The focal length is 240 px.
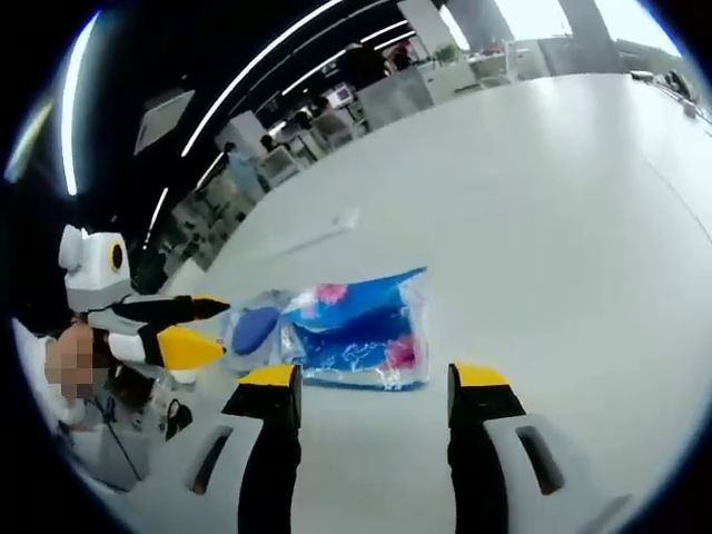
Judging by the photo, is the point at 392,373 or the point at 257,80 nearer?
the point at 392,373

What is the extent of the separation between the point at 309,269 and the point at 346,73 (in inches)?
96.66

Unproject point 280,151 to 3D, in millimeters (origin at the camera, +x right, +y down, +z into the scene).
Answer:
(-1096, -1356, 2584)

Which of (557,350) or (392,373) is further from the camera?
(392,373)

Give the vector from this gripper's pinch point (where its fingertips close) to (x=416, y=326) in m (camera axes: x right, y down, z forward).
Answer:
(0.025, -0.005, 0.043)

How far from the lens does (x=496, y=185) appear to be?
0.788ft

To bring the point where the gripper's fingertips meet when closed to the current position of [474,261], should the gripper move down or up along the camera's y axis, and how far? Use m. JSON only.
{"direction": "up", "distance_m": 0.054}

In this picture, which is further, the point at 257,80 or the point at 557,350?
the point at 257,80

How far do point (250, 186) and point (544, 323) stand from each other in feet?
12.837

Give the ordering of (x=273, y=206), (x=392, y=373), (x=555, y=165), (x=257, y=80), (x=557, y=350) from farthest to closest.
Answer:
(x=257, y=80) > (x=273, y=206) > (x=555, y=165) > (x=392, y=373) > (x=557, y=350)

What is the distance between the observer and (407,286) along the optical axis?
0.543 ft

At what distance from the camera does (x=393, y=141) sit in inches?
21.80

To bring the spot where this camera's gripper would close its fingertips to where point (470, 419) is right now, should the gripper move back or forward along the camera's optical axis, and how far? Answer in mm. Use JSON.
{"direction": "back", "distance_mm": 68}

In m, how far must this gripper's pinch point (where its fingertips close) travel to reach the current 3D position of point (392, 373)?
0.043

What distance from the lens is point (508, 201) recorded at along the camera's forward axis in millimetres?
213

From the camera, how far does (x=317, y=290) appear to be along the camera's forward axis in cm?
25.5

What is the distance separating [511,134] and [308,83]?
131.98 inches

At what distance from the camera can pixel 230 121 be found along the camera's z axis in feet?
12.858

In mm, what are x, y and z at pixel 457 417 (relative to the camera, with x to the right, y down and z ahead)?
(33, 59, 69)

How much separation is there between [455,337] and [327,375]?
11.1cm

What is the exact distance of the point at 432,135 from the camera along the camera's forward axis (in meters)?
0.457

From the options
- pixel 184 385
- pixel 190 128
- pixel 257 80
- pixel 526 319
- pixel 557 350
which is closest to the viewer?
pixel 557 350

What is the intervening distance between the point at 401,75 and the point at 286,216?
44.38 inches

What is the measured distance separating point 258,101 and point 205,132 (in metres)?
1.425

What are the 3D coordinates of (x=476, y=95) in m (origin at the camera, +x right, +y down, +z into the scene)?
(0.345, -0.527, 0.556)

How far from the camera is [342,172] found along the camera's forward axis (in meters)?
0.584

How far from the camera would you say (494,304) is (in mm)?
156
